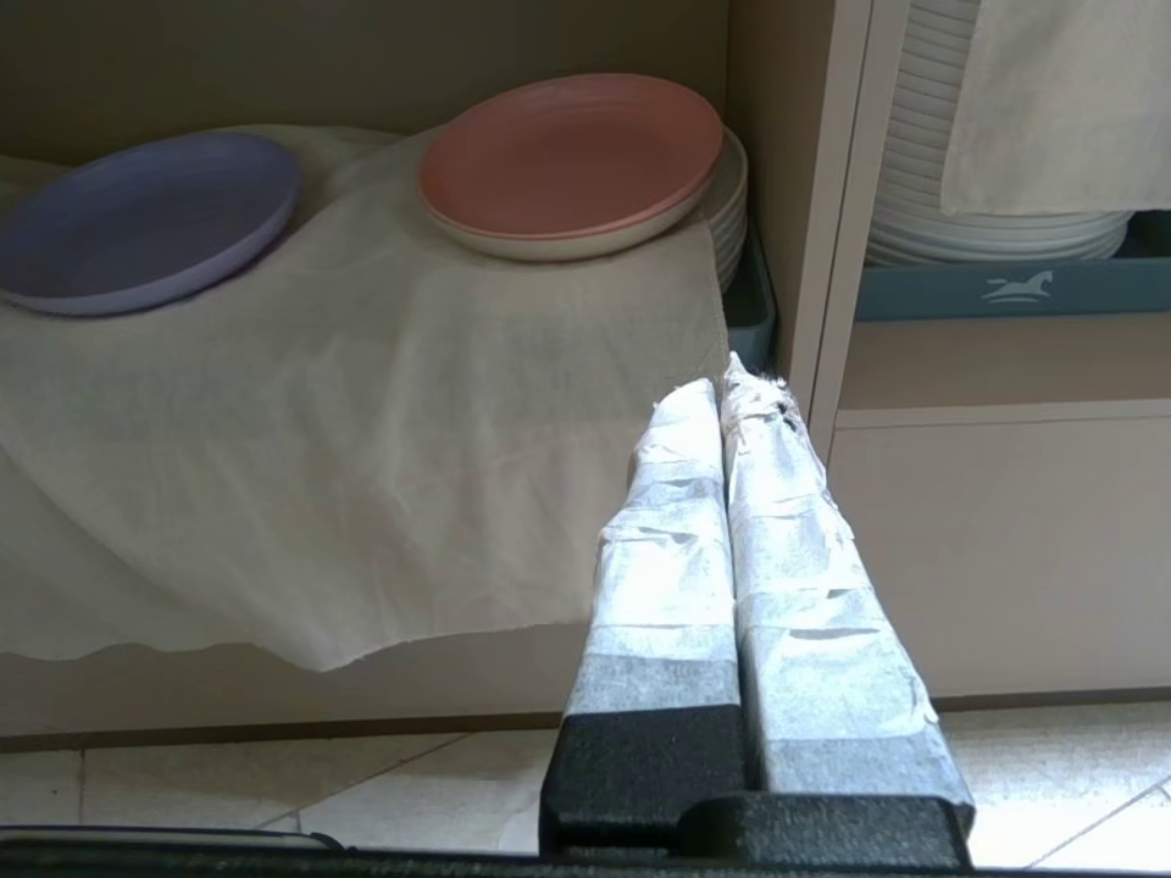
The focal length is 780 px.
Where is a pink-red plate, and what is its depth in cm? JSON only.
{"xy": [583, 154], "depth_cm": 52.5}
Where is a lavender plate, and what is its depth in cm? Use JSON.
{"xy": [155, 221], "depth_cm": 51.5}
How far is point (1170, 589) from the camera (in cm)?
59.9
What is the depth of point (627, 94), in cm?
54.4
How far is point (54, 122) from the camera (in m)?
0.657
